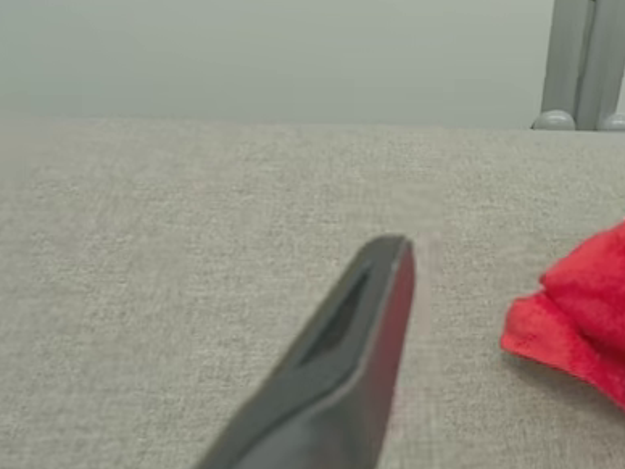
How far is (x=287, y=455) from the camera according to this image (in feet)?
0.253

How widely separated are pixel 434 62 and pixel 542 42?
0.097 m

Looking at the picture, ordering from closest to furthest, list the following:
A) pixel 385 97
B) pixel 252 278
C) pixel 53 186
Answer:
pixel 252 278
pixel 53 186
pixel 385 97

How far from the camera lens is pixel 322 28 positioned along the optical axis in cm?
67.7

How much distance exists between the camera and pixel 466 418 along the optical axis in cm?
24.2

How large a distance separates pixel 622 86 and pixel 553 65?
0.237 ft

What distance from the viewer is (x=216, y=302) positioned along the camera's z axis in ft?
0.973

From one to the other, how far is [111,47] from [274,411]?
0.661m

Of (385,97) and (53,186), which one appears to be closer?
(53,186)

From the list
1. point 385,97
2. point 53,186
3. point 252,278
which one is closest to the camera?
point 252,278

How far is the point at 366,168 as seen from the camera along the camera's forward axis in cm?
37.7

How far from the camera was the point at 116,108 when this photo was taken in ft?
2.395

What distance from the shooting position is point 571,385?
24.8 cm

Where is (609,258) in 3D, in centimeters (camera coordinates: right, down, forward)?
(9.7, 0.8, 24.6)

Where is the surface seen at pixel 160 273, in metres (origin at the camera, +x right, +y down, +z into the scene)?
(-0.053, 0.014, 0.314)

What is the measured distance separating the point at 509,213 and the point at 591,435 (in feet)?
0.416

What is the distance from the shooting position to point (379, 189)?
35.8cm

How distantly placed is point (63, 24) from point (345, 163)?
0.396 m

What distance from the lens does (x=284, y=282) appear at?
0.994 ft

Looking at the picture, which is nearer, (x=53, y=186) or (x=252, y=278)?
(x=252, y=278)

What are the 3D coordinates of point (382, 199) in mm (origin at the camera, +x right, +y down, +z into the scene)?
(31, -16, 349)

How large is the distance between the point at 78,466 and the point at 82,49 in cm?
52.0
